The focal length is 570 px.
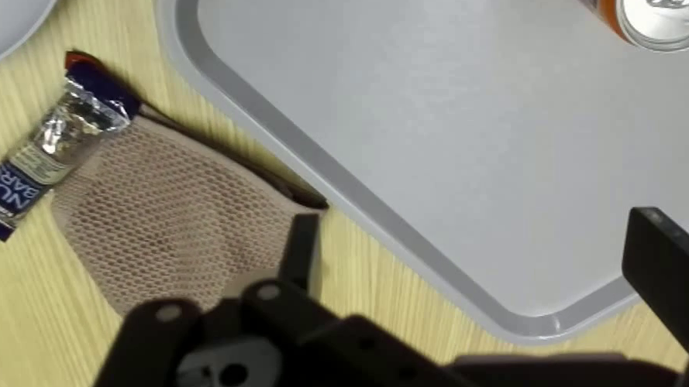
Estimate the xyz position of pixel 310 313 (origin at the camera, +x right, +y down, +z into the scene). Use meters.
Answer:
(-0.006, 0.022, 0.106)

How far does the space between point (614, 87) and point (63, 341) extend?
48.3 centimetres

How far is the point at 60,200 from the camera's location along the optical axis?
0.391 meters

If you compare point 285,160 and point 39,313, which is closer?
point 285,160

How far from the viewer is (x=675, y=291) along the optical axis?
0.132 m

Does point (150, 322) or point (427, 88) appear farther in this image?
point (427, 88)

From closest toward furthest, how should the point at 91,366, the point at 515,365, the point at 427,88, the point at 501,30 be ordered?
the point at 515,365 < the point at 501,30 < the point at 427,88 < the point at 91,366

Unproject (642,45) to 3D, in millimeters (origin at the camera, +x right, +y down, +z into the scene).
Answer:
(130, -65, 239)

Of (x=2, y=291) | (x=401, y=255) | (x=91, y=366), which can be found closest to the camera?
(x=401, y=255)

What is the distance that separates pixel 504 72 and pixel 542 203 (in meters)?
0.113

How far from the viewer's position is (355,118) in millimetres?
374

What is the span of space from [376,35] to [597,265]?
0.263m

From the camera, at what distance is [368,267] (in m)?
0.452

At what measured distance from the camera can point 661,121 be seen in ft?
1.225

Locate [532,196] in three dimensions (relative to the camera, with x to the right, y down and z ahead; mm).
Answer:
(138, 2, 409)

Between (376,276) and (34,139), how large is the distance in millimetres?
261

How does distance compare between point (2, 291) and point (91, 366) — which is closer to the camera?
point (2, 291)

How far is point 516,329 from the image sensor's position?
47.4 centimetres

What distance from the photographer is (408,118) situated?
0.373 m

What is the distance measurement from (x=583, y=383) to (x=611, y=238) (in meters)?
0.383

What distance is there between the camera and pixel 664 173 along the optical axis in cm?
39.7

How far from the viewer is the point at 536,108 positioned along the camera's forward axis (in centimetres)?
36.9

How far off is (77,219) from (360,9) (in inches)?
9.30
